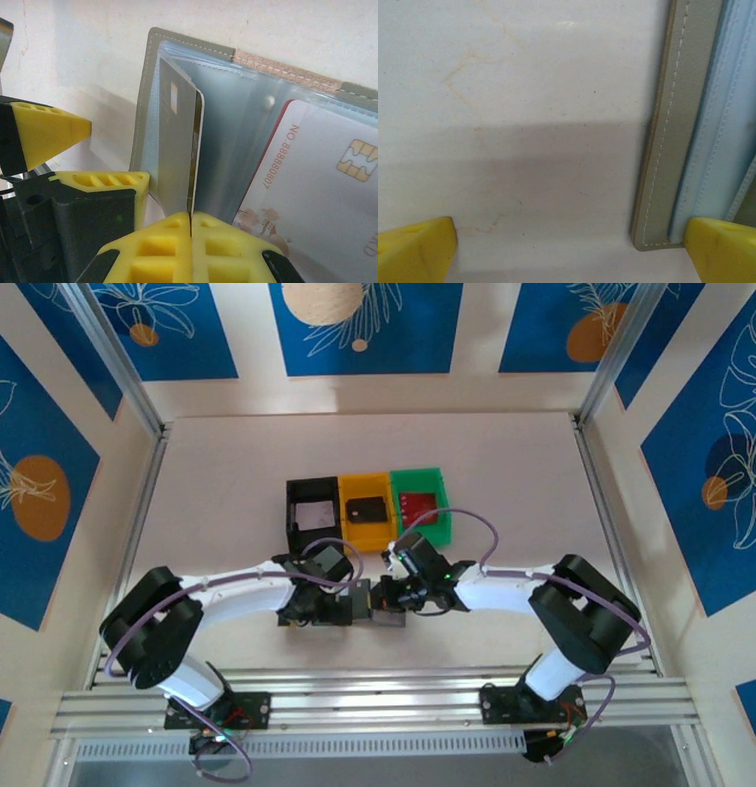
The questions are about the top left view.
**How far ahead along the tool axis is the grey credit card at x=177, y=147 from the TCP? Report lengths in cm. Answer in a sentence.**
Looking down the gripper's axis, the fingertips are behind the grey credit card at x=177, y=147 by 3.0 cm.

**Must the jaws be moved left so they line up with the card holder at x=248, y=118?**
no

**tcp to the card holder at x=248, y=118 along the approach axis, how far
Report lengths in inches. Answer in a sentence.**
To be level with the card holder at x=248, y=118, the gripper must still advance 0.9 in.

